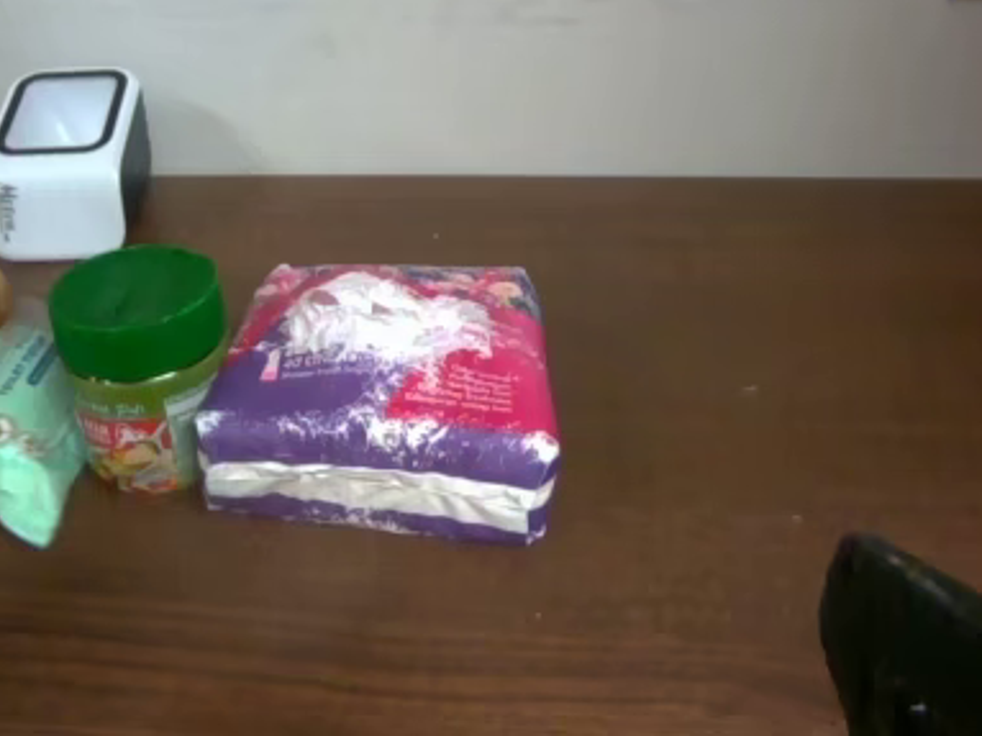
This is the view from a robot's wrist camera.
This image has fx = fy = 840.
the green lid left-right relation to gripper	left
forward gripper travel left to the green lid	7.9 inches
